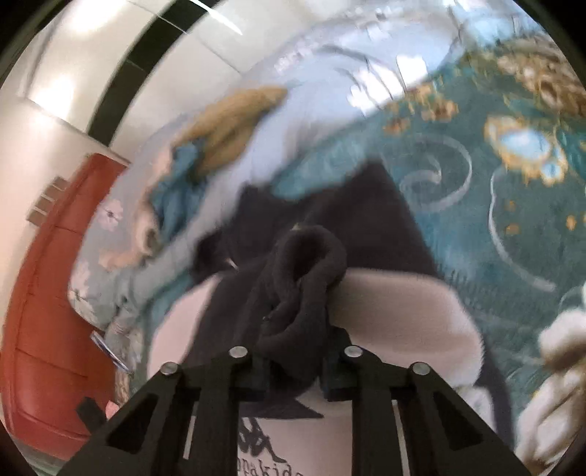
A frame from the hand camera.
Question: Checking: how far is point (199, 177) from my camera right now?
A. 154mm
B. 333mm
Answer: B

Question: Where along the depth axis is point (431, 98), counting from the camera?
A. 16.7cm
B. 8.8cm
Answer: A

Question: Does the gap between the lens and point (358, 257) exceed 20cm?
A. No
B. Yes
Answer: A

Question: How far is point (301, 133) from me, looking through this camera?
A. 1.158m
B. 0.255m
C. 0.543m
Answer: B

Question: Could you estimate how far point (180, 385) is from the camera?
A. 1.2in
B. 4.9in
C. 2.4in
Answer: C

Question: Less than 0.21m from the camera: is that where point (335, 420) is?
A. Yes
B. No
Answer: A

